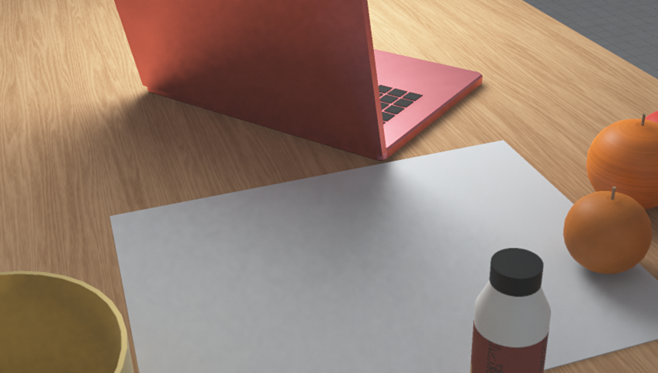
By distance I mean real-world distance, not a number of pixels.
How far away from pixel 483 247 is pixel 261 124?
302mm

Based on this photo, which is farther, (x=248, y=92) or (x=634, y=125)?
(x=248, y=92)

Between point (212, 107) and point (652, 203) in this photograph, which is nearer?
point (652, 203)

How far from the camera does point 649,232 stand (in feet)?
2.061

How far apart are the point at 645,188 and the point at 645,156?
0.086 ft

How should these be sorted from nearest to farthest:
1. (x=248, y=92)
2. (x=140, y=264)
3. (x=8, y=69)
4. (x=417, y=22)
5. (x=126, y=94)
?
1. (x=140, y=264)
2. (x=248, y=92)
3. (x=126, y=94)
4. (x=8, y=69)
5. (x=417, y=22)

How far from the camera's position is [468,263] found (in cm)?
67.2

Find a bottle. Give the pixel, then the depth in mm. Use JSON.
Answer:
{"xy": [511, 316], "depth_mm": 486}

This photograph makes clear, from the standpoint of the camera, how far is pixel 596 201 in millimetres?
636

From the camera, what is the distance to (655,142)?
27.18 inches

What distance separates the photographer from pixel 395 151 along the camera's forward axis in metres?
0.830

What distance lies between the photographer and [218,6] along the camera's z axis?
2.671ft

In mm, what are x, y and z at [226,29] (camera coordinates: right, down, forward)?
(-100, -153, 828)

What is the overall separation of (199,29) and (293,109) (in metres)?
0.125

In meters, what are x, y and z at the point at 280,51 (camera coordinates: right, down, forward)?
(-0.046, -0.128, 0.803)

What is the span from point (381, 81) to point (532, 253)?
1.591ft

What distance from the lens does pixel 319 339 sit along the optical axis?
60.1 centimetres

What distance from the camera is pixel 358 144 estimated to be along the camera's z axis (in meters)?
0.820
